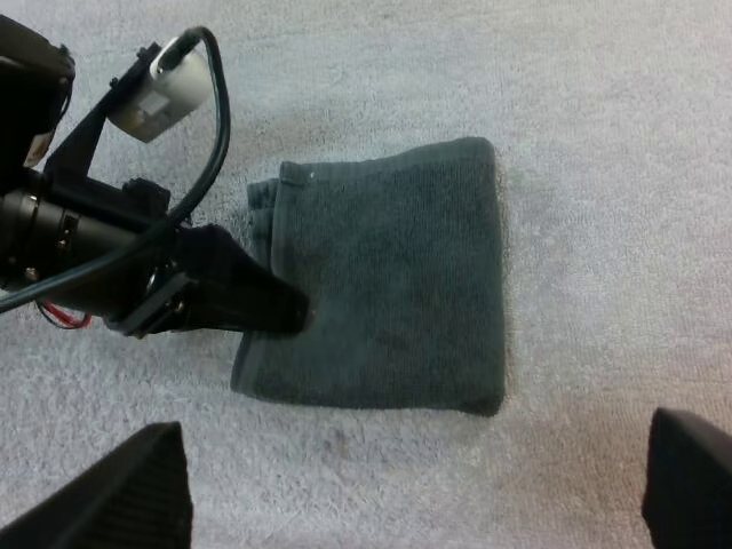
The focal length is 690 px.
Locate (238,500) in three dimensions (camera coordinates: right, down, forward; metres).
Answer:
(-0.074, 0.118, 0.384)

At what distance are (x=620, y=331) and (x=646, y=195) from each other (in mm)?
79

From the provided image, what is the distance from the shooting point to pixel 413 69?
0.439 m

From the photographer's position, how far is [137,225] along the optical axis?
1.006ft

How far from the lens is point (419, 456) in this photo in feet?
1.215

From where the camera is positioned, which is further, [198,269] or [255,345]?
[255,345]

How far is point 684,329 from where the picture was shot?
0.361m

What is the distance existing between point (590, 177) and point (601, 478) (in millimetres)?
164

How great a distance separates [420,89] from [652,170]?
0.478 feet

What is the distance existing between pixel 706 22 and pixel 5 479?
0.492 m

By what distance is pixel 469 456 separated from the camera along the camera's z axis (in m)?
0.365

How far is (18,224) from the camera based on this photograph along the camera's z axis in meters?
0.275

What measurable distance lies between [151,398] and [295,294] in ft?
0.357

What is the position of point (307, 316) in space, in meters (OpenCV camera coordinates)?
(-0.039, 0.018, 0.406)

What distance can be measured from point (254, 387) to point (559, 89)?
0.819 ft

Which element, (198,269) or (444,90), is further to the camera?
(444,90)

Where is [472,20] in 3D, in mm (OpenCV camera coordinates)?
(62, -167, 440)

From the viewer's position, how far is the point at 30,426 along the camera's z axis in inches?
16.71

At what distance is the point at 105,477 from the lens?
83mm

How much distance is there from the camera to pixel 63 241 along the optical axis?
0.287m
